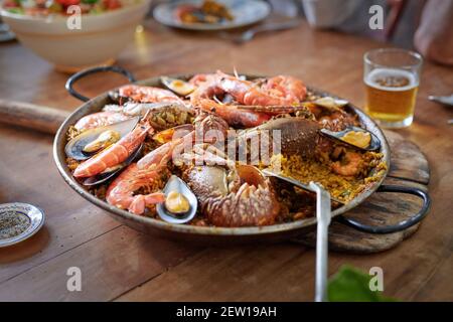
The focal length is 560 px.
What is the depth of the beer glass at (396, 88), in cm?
73.8
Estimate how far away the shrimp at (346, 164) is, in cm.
59.5
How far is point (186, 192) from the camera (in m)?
0.511
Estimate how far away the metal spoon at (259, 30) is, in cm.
108.9
